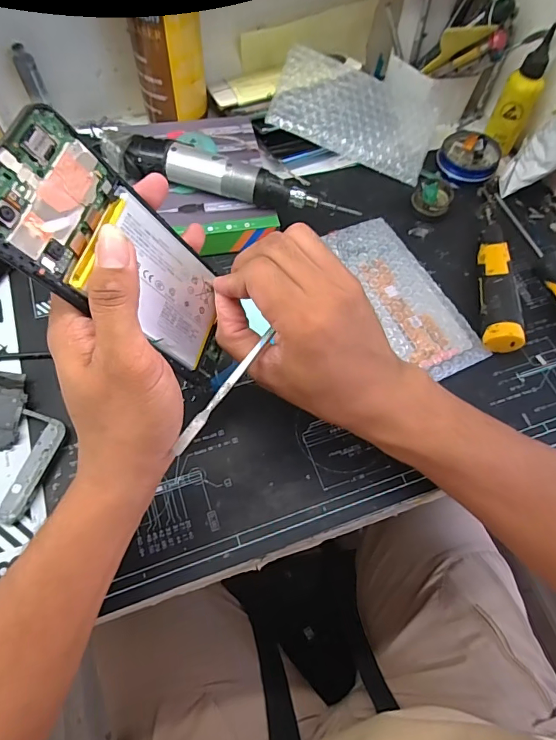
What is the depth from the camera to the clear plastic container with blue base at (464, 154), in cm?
47.7
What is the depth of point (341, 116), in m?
0.455
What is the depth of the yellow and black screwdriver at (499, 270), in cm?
41.0
